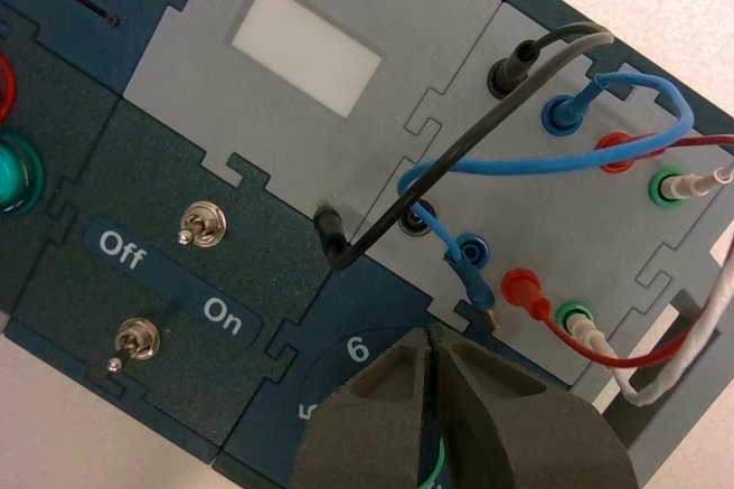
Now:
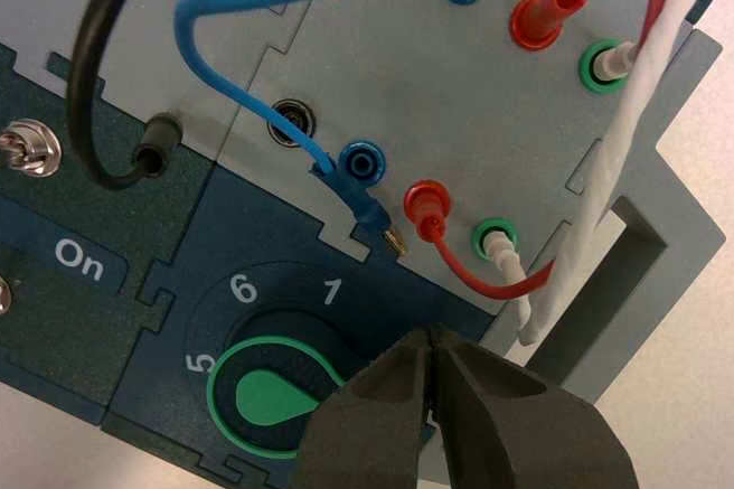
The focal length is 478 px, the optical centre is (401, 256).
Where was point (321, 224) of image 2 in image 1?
[430, 298]
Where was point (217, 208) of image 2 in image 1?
[345, 281]
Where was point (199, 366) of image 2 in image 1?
[309, 414]
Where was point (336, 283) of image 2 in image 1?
hidden
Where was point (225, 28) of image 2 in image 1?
[372, 142]
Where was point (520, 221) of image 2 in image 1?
[596, 305]
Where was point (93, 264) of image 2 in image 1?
[233, 320]
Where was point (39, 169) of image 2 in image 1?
[207, 241]
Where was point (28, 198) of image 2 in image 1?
[190, 263]
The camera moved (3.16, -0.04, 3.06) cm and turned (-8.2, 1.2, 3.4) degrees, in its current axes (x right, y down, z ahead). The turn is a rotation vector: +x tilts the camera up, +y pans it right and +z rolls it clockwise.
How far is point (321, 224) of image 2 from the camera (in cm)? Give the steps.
Same point in image 1: (430, 298)
Lens distortion: small
Without the rotation = (430, 298) rotated by (8.2, -1.2, -3.4) degrees = (420, 228)
Shift in x = 420 - 321 = 99 px
Pixels from centre = 420 - 401 = 19 px
Depth = (focal length * move right - pixels from centre * move ahead) / shift = (478 * 3.16 - 19 * 3.06) / 99 = (1510.48 - 58.14) / 99 = 1452.34 / 99 = 14.7 cm
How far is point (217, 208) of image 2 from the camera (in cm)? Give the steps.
Same point in image 1: (345, 281)
Lens distortion: small
Without the rotation = (345, 281) rotated by (8.2, -1.2, -3.4) degrees = (334, 216)
Shift in x = 334 - 217 = 117 px
Pixels from centre = 334 - 401 = -67 px
Depth = (focal length * move right - pixels from centre * move ahead) / shift = (478 * 3.16 - (-67) * 3.06) / 117 = (1510.48 - (-205.02)) / 117 = 1715.5 / 117 = 14.7 cm
